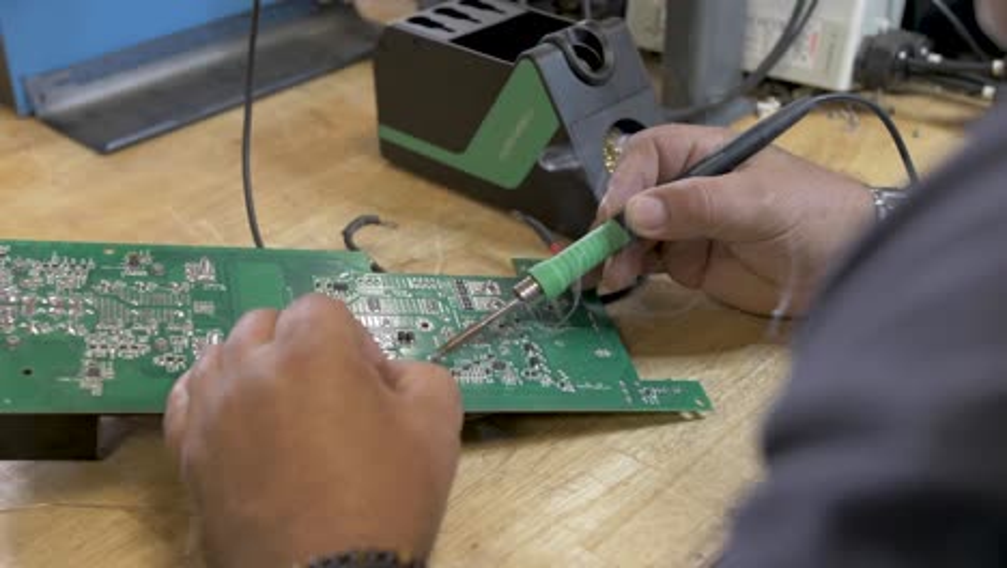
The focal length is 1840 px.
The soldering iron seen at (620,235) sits 78 cm from the camera.
